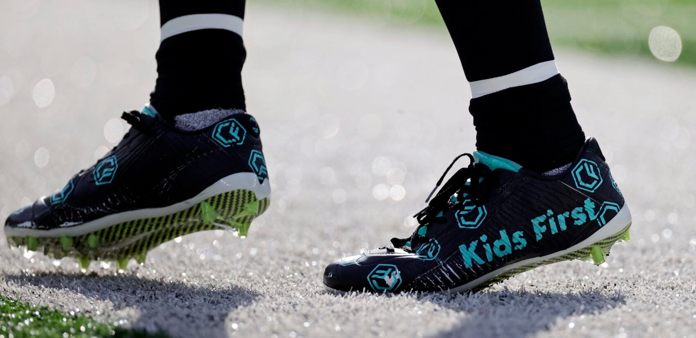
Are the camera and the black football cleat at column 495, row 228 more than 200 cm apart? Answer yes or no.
No.
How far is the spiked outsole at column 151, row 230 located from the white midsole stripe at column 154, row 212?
Around 3.2 cm.
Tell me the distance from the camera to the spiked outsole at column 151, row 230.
Around 106.4 cm.
